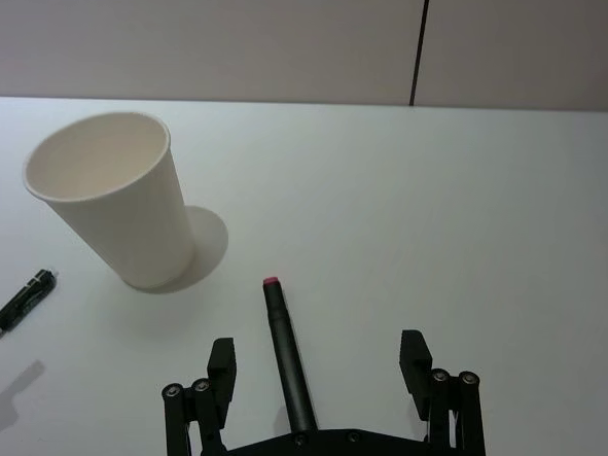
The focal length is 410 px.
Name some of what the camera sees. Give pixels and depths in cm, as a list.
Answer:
- white paper cup (114, 201): 23.0 cm

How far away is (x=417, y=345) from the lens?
0.156 metres

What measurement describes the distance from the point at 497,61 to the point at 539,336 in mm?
273

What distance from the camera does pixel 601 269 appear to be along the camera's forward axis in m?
0.307

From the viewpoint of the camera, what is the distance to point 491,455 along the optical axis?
0.233 metres

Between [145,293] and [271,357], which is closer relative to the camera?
[271,357]

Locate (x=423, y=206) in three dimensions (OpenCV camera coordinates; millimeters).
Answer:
(105, -19, 356)

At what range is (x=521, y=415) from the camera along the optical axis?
0.246 metres

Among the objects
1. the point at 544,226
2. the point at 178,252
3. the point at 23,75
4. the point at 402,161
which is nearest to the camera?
the point at 178,252

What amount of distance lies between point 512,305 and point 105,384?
28.9 cm

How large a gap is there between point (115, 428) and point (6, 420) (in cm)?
7.2

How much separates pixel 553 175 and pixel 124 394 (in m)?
0.396

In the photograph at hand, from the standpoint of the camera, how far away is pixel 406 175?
0.380 meters

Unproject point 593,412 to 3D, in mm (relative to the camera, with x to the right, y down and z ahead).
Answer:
(178, 113, 245)

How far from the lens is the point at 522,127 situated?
411 mm

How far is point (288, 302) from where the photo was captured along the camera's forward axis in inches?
11.96

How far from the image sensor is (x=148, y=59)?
17.96 inches

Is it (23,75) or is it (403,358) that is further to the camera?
(23,75)
